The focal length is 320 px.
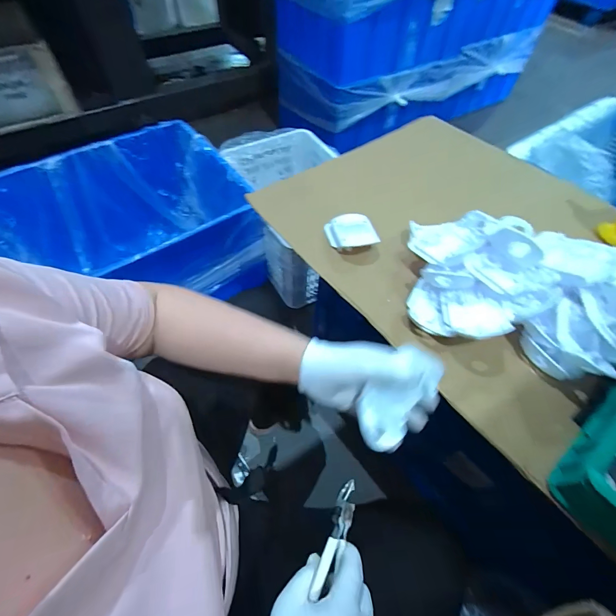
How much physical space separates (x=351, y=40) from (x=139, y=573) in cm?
162.5

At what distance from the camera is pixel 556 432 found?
41.5 centimetres

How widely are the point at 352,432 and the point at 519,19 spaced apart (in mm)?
2219

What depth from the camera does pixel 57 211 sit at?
3.219 feet

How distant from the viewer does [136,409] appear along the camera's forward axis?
245mm

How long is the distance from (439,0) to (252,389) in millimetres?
1528

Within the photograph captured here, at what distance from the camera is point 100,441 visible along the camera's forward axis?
21.1 cm

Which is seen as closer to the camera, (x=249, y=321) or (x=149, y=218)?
(x=249, y=321)

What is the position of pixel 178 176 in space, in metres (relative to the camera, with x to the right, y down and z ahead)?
(-0.497, -0.504, 1.212)

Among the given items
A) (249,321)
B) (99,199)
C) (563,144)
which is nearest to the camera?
(249,321)

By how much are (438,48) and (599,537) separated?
1.813 meters

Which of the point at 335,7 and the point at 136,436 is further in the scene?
the point at 335,7

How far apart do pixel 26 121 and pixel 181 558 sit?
1790 mm

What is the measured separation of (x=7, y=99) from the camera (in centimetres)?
123.7

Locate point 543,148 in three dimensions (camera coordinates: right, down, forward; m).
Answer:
(0.573, -0.387, 0.769)

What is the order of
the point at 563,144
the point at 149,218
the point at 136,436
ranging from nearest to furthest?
the point at 136,436 → the point at 563,144 → the point at 149,218

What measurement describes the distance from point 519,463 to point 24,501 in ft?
1.575

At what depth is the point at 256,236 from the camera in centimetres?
96.5

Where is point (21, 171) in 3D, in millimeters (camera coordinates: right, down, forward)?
(-819, -390, 905)

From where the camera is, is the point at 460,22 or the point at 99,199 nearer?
the point at 99,199

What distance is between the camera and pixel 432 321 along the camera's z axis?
0.496 meters

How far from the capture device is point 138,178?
1.126 m

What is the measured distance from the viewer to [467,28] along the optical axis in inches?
57.32
